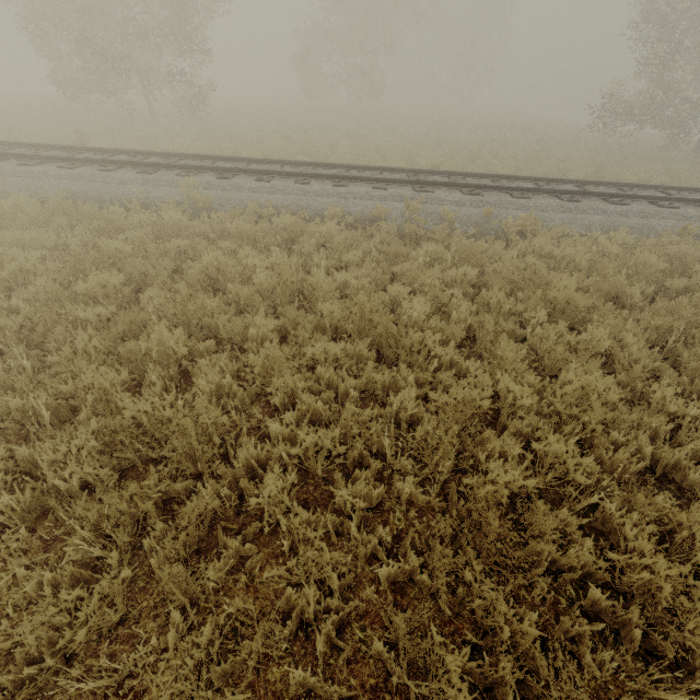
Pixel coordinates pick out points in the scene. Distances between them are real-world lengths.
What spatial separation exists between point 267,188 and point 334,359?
6.89m

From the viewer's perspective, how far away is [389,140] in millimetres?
19719

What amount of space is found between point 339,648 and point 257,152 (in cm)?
1531

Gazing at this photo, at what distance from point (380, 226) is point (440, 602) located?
712cm

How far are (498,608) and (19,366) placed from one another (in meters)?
5.67

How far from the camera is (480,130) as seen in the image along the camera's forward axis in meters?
24.8

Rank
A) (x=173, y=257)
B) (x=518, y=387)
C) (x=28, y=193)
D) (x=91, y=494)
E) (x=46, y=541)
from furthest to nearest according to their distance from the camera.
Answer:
(x=28, y=193) > (x=173, y=257) > (x=518, y=387) > (x=91, y=494) > (x=46, y=541)

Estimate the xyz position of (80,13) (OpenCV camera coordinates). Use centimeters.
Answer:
(-1362, -1700, 1769)

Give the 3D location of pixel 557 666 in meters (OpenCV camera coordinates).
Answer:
(1.31, 2.00, 2.21)

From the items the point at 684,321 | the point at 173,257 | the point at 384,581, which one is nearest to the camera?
the point at 384,581

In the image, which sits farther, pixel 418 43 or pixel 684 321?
pixel 418 43

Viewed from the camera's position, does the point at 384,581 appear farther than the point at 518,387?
No

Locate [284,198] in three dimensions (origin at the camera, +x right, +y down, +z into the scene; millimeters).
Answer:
(-1684, -3919, 9055)

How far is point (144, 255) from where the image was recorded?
6.14 metres

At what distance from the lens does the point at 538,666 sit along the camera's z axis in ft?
7.45

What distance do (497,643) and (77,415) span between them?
14.7 feet

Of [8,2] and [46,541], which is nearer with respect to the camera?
[46,541]

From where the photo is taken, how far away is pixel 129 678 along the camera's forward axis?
2256mm

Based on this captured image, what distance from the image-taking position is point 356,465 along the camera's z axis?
3.59 meters

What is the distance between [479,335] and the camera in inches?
207

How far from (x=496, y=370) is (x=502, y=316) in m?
1.80
